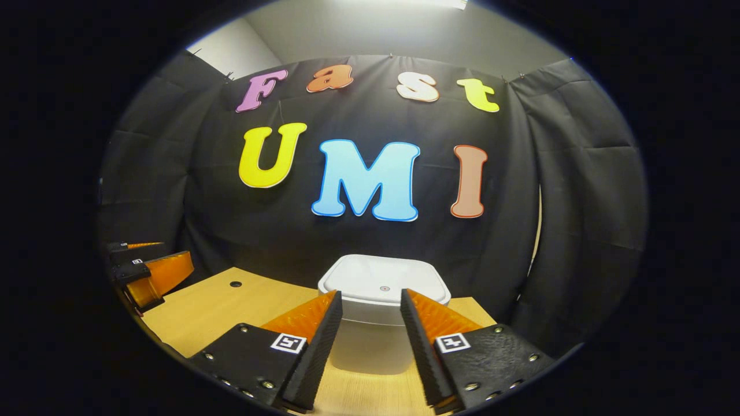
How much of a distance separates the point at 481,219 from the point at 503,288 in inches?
15.18

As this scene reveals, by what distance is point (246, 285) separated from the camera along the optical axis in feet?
1.889

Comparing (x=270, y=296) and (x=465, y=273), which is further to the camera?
(x=465, y=273)

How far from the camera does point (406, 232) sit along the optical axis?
0.606 m

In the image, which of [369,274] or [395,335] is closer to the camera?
[395,335]

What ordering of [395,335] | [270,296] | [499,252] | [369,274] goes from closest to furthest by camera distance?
[395,335], [369,274], [270,296], [499,252]

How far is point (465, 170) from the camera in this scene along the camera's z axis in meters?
0.582

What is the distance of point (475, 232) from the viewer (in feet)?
2.020

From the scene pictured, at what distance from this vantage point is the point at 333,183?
59.2 cm

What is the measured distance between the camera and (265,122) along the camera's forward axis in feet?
1.999

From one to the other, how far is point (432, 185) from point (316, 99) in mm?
615

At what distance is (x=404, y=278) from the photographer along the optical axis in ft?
0.954

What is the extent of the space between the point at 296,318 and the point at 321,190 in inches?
21.45

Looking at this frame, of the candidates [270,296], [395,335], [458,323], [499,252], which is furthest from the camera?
[499,252]

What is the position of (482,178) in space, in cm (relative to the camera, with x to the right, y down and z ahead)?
(41.6, -15.2, 58.9)

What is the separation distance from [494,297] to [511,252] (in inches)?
9.70

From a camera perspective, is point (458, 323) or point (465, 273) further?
point (465, 273)

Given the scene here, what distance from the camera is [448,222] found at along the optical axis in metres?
0.610

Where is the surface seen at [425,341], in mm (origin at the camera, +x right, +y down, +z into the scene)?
(27, 72, 67)

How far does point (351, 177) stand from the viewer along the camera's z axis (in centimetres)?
58.5

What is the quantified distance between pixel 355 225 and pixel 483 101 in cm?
83.8

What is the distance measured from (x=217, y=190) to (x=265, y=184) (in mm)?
305

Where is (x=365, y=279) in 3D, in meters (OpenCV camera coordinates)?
(-0.010, 0.120, 0.280)
